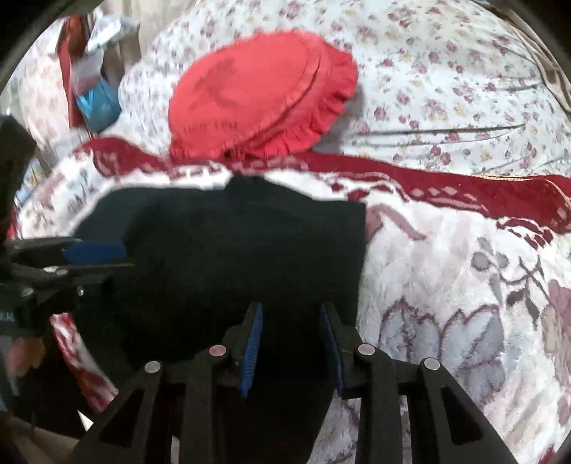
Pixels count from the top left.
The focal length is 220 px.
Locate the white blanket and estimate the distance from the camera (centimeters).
(x=446, y=286), 14.0 centimetres
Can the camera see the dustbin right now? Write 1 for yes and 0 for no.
0
